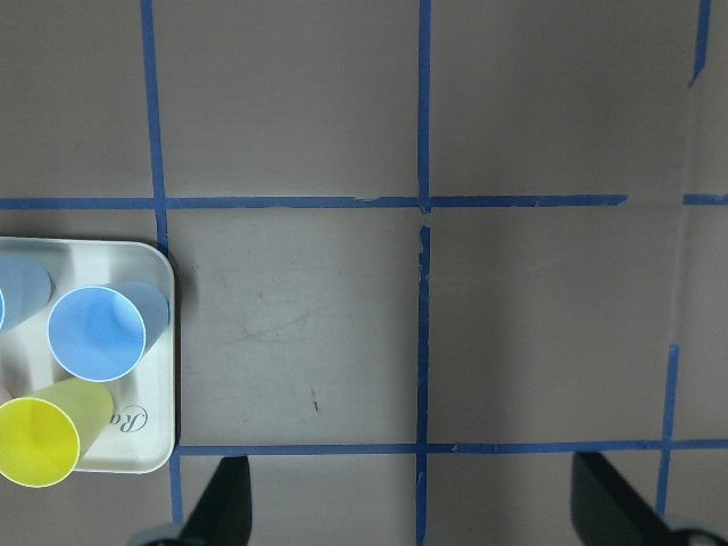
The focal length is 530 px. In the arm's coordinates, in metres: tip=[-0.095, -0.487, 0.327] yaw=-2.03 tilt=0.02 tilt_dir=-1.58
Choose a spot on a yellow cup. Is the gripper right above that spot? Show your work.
Yellow cup: at (51, 425)
Spot straight below the gripper: (377, 299)
Error right in the image: about -0.294 m
Error up in the image: about -0.103 m
Image right, in the arm's axes = (cos(yaw), sin(yaw)) = (cos(-2.03), sin(-2.03)) = (-0.443, -0.896)
Image up, in the arm's axes = (-sin(yaw), cos(yaw)) = (0.896, -0.443)
Move = error right * image right + error up * image up = -0.294 * (-0.443, -0.896) + (-0.103) * (0.896, -0.443) = (0.038, 0.309) m
New position = tip + move = (-0.095, -0.487) + (0.038, 0.309) = (-0.057, -0.178) m
Length of the move = sqrt(0.038^2 + 0.309^2) = 0.311 m
Lined up (within 0.02 m)? 0.311 >= 0.02, so no
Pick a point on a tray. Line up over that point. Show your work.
Tray: at (134, 444)
Spot straight below the gripper: (377, 299)
Error right in the image: about -0.235 m
Error up in the image: about -0.135 m
Image right, in the arm's axes = (cos(yaw), sin(yaw)) = (cos(-2.03), sin(-2.03)) = (-0.443, -0.896)
Image up, in the arm's axes = (-sin(yaw), cos(yaw)) = (0.896, -0.443)
Move = error right * image right + error up * image up = -0.235 * (-0.443, -0.896) + (-0.135) * (0.896, -0.443) = (-0.017, 0.270) m
New position = tip + move = (-0.095, -0.487) + (-0.017, 0.270) = (-0.112, -0.217) m
Length of the move = sqrt((-0.017)^2 + 0.270^2) = 0.271 m
Lined up to begin with (within 0.02 m)? 0.271 >= 0.02, so no
